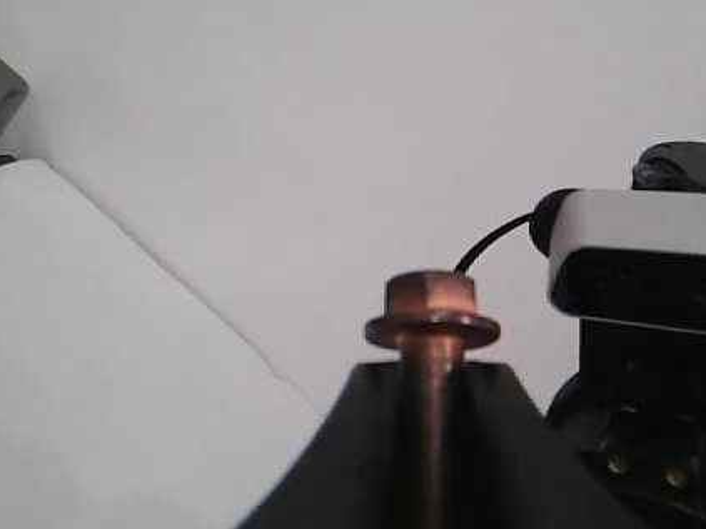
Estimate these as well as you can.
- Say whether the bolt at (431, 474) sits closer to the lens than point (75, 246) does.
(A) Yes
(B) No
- (A)
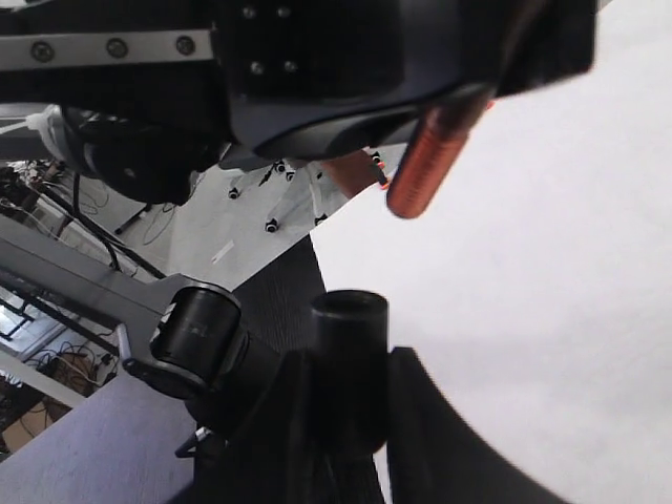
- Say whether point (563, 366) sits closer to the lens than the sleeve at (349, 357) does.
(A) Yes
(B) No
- (B)
